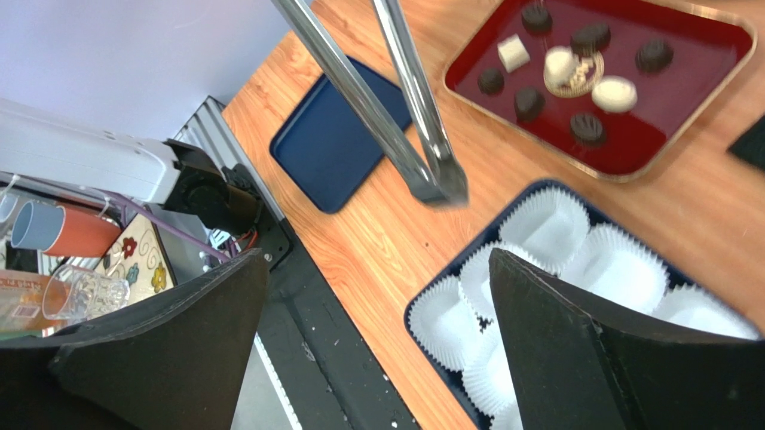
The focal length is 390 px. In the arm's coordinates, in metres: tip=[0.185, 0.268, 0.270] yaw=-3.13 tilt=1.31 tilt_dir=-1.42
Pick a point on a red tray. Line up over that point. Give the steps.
Red tray: pixel (691, 103)
Going straight down, the gripper lands at: (507, 322)
Offset right in the picture ≈ 0.180 m
Offset up in the picture ≈ 0.171 m
Picture right, in the arm's axes = (cos(yaw), sin(yaw)) = (cos(-3.13), sin(-3.13)) = (-1.000, -0.012)
Picture up, in the arm's axes = (-sin(yaw), cos(yaw)) = (0.012, -1.000)
Move = offset right * picture right + offset up * picture up = 0.180 * (-1.000, -0.012) + 0.171 * (0.012, -1.000) = (-0.178, -0.173) m
New position = tip + move = (0.185, 0.268) + (-0.178, -0.173) = (0.007, 0.095) m
Distance to move = sqrt((-0.178)^2 + (-0.173)^2) = 0.248 m
Lined up already (within 0.02 m)? 0.248 >= 0.02, so no
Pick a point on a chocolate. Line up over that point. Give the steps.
Chocolate: pixel (588, 128)
Going straight down, the gripper lands at: (507, 322)
Offset right in the picture ≈ 0.099 m
Offset up in the picture ≈ 0.165 m
Picture right, in the arm's axes = (cos(yaw), sin(yaw)) = (cos(-3.13), sin(-3.13)) = (-1.000, -0.012)
Picture up, in the arm's axes = (-sin(yaw), cos(yaw)) = (0.012, -1.000)
Move = offset right * picture right + offset up * picture up = 0.099 * (-1.000, -0.012) + 0.165 * (0.012, -1.000) = (-0.097, -0.166) m
New position = tip + move = (0.185, 0.268) + (-0.097, -0.166) = (0.088, 0.102) m
Distance to move = sqrt((-0.097)^2 + (-0.166)^2) = 0.192 m
Lined up already (within 0.02 m)? 0.192 >= 0.02, so no
